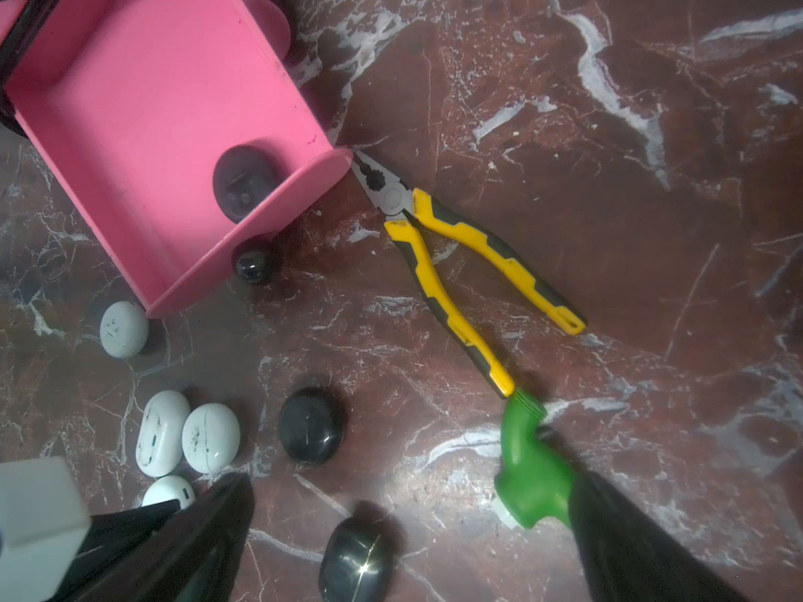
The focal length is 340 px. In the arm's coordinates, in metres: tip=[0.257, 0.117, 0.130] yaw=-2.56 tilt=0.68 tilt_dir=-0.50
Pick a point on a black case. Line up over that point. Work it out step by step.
Black case: pixel (11, 59)
Spot straight below the gripper: (480, 409)
Error right in the image ≈ -0.253 m
Error up in the image ≈ 0.191 m
Image right, in the arm's axes = (cos(yaw), sin(yaw)) = (cos(-2.56), sin(-2.56)) = (-0.836, -0.549)
Image up, in the arm's axes = (-sin(yaw), cos(yaw)) = (0.549, -0.836)
Move = error right · image right + error up · image up = -0.253 · (-0.836, -0.549) + 0.191 · (0.549, -0.836) = (0.316, -0.021) m
Goal = tip + move = (0.257, 0.117) + (0.316, -0.021) = (0.573, 0.096) m
Distance to move = √(0.316² + (-0.021)²) = 0.317 m
Lined up before moving (within 0.02 m)? 0.317 ≥ 0.02, so no
